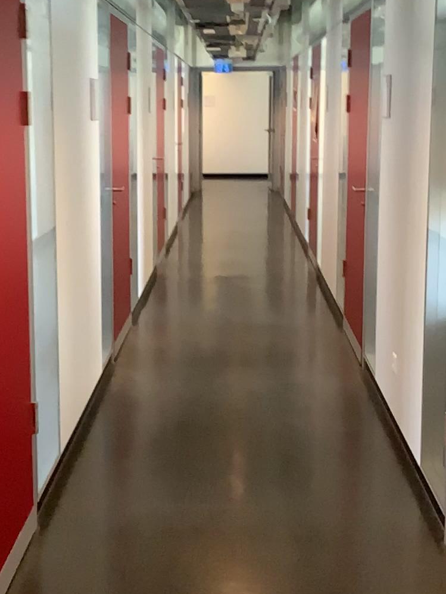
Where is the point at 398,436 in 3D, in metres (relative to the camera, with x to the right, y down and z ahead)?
(0.78, 0.62, 4.38)

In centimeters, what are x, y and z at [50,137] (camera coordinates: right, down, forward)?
(-72, -66, 388)

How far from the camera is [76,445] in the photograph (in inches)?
176

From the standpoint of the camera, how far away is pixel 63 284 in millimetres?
4289

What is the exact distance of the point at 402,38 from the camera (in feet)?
13.6

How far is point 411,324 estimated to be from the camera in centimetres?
407

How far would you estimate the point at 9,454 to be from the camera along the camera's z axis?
3.14 metres

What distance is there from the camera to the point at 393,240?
14.3 feet

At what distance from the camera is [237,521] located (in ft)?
12.1

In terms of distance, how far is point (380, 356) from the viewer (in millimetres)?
4945

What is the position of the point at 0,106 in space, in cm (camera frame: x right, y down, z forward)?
(-70, -60, 291)

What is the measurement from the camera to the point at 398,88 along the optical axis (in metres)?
4.19
